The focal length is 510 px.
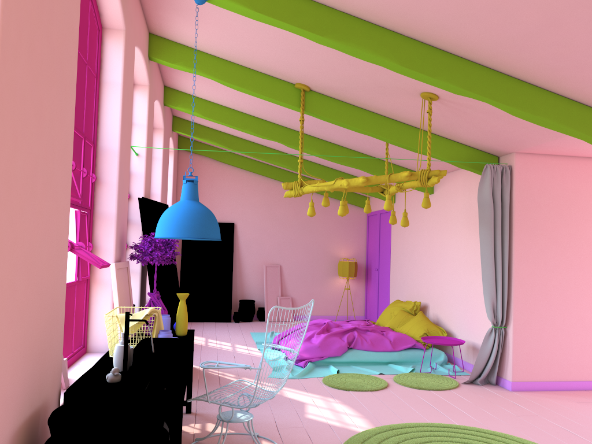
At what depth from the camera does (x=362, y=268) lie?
1222 cm

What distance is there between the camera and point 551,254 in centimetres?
640

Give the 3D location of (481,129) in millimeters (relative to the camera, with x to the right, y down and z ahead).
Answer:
(2154, -1144, 5941)

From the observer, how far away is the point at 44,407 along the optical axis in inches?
103

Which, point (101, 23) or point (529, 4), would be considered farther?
point (101, 23)

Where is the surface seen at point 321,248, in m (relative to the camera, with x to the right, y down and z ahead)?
(0.59, 0.49, 12.08)

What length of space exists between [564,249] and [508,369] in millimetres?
1654

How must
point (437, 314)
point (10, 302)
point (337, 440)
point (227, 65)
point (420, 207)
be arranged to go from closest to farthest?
point (10, 302)
point (337, 440)
point (227, 65)
point (437, 314)
point (420, 207)

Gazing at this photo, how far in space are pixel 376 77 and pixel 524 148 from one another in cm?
215

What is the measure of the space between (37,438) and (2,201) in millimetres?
1269

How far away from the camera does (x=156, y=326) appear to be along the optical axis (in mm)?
3917

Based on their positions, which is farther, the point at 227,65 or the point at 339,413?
the point at 227,65

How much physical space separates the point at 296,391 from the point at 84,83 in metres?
3.95

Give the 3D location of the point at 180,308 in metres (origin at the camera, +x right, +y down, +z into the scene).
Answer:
(-1.07, 0.74, 4.71)

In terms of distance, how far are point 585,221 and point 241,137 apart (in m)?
6.05

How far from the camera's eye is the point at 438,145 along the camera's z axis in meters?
6.56

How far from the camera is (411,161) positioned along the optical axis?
8122mm

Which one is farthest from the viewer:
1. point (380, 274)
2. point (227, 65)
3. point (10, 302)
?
point (380, 274)

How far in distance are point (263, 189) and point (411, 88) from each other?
6821mm

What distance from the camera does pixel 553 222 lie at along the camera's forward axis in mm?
6419

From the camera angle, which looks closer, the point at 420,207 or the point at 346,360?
the point at 346,360

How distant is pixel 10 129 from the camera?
2.04 metres

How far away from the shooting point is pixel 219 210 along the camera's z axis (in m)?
11.7
